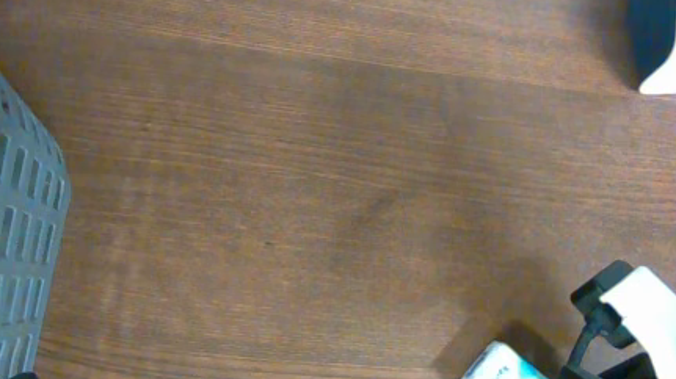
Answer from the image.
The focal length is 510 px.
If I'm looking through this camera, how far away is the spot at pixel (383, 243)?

Approximately 404mm.

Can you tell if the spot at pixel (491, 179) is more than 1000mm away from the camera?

No.

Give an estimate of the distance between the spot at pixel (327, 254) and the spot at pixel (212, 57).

Approximately 190mm.

